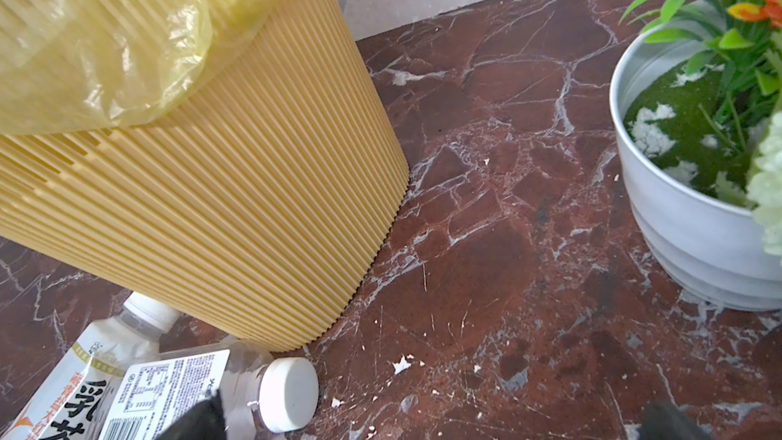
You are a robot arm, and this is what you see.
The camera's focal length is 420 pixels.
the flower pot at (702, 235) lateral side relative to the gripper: right
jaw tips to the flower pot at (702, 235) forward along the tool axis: 8cm
